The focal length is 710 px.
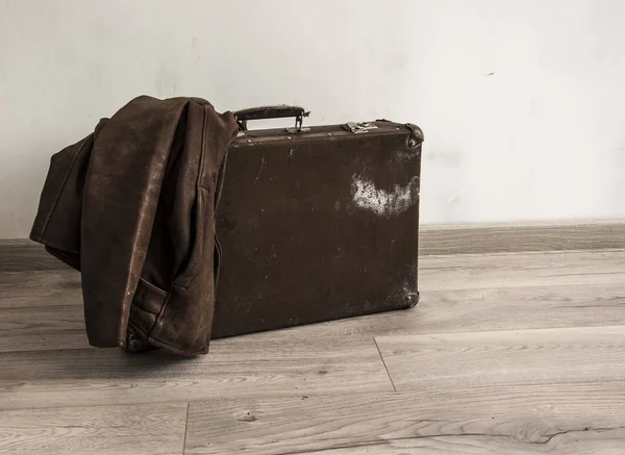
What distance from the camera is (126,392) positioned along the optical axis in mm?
1220

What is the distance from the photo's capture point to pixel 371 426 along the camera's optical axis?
1109mm

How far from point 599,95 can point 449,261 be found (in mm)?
568

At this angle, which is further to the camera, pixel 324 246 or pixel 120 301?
pixel 324 246

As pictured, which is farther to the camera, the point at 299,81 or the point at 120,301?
the point at 299,81

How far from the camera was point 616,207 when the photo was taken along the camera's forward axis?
6.28ft

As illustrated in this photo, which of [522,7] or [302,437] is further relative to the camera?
[522,7]

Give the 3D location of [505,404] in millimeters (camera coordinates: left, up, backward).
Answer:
(-315, -289, -1166)

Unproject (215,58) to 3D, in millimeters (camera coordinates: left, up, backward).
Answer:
(230, 398, -1685)

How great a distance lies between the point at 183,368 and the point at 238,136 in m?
0.44

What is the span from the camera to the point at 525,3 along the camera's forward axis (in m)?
1.73

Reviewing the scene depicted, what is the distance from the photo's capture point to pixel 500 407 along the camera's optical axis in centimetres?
116

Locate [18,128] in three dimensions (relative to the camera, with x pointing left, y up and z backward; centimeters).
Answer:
(70, 24, -170)

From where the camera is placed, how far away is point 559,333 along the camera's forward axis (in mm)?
1425

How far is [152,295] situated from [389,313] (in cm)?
54

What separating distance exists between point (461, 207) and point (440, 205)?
6cm

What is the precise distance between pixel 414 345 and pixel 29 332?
0.77m

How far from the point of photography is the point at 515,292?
5.40ft

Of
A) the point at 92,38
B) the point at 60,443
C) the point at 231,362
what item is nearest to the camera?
the point at 60,443

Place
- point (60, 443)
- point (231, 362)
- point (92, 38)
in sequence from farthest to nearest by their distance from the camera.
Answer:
point (92, 38) > point (231, 362) > point (60, 443)

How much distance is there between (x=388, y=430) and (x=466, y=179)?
3.00 ft

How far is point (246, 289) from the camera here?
1.40 metres

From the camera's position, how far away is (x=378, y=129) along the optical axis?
145 cm
